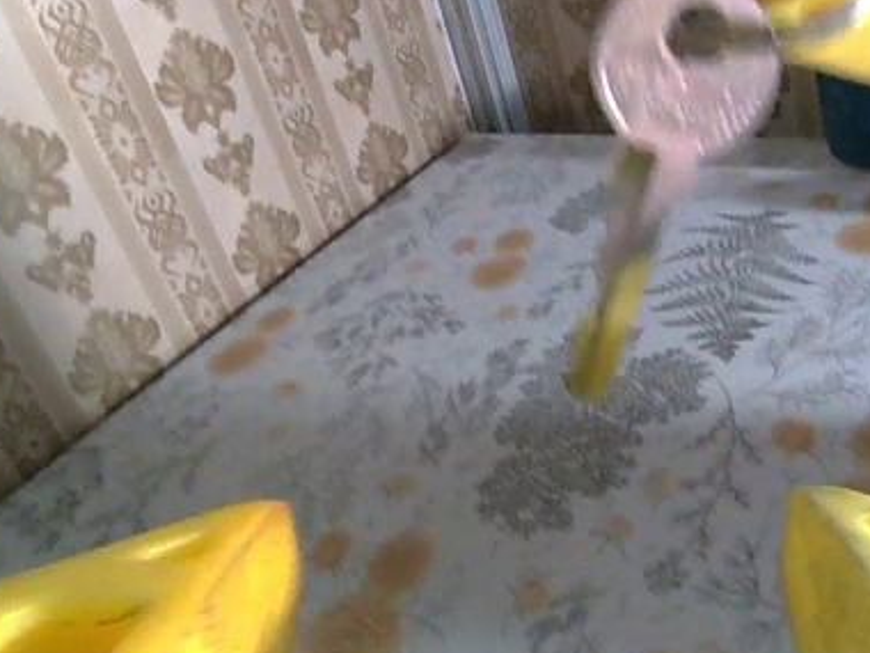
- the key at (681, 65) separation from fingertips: 0.05 m.
